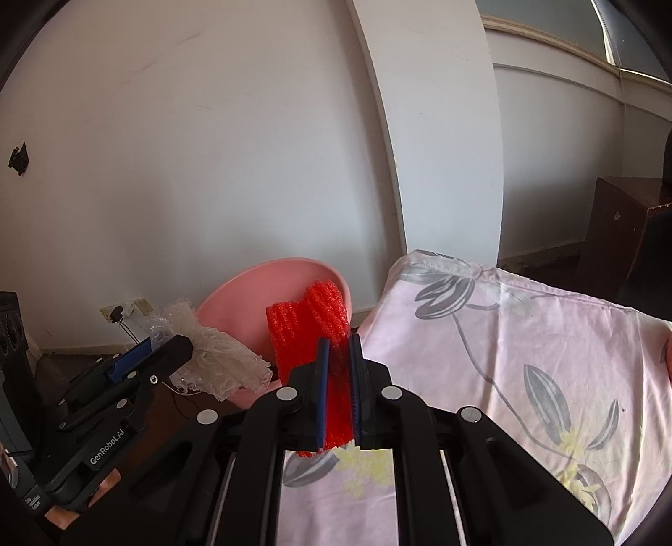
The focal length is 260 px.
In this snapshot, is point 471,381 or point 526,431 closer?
point 526,431

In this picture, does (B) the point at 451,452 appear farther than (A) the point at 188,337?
No

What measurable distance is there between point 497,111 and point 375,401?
0.62m

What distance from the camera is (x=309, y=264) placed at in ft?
1.19

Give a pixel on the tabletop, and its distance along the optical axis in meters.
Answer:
(525, 357), 0.201 meters

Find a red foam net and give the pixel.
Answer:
(309, 332)

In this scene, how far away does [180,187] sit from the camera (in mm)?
610

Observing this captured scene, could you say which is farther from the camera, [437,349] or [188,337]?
[437,349]

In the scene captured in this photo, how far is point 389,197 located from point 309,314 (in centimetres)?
58.6

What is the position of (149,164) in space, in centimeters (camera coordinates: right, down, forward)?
(-54.8, -32.9, 55.3)

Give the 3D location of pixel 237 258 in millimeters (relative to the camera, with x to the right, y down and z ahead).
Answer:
(-310, -56, 757)

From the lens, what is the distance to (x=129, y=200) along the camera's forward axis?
610mm

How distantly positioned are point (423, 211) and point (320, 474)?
0.54 metres

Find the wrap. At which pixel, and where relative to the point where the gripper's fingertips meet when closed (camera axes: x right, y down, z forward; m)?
(219,361), offset (-0.081, 0.021, 0.027)

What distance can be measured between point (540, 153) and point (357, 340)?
1.01 meters

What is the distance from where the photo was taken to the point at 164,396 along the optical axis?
2.707ft

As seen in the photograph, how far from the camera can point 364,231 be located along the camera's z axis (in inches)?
28.13

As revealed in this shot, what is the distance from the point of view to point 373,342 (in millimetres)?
262

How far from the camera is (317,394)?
0.263 ft

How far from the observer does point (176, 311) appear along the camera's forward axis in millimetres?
167

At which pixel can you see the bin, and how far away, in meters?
(252, 303), 0.401 meters
